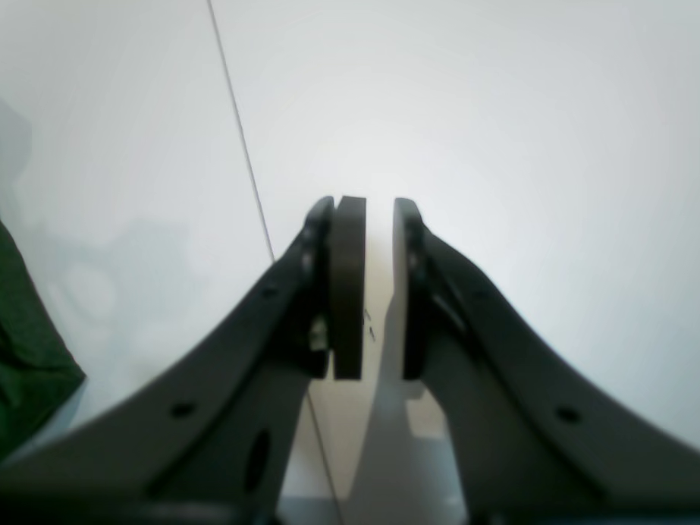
From where the picture was taken, point (x=205, y=90) is about 21 centimeters away.
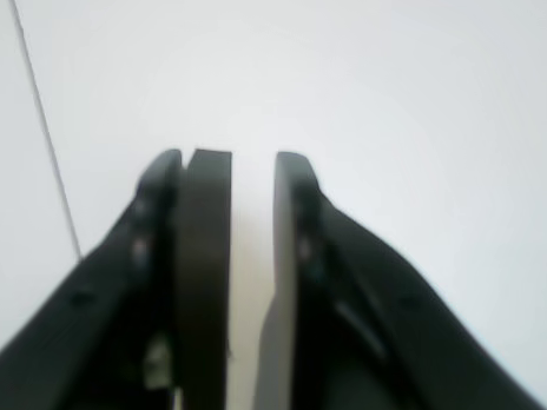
From where the picture was taken, point (x=440, y=46) is about 20 centimeters away.
